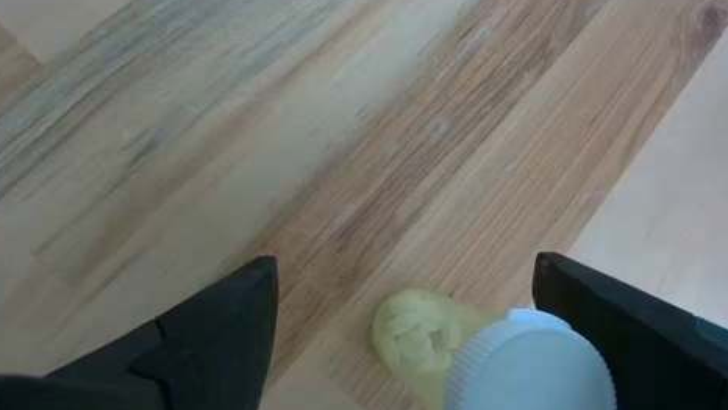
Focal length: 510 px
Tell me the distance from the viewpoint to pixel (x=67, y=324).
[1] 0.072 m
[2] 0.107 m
2

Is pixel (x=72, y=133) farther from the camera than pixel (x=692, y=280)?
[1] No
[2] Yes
1

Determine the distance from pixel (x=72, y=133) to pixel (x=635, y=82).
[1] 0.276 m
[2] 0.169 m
2

